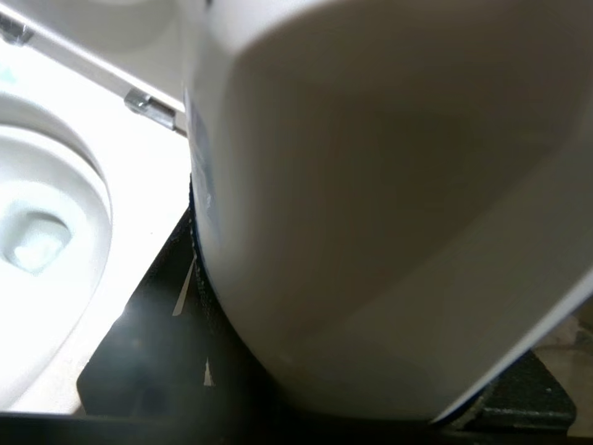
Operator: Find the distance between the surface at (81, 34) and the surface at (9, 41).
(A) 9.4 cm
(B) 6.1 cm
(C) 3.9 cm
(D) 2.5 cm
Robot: (A) 9.4 cm
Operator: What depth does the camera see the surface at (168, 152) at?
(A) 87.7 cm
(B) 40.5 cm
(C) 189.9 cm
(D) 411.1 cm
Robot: (B) 40.5 cm
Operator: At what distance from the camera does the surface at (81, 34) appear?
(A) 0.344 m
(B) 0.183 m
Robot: (A) 0.344 m
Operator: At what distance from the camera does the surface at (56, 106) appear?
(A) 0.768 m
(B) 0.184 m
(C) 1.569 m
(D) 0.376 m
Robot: (D) 0.376 m
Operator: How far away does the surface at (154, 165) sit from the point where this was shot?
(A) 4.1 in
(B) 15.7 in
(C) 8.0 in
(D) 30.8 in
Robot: (B) 15.7 in
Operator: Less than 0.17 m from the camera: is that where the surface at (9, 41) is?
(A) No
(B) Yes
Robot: (A) No
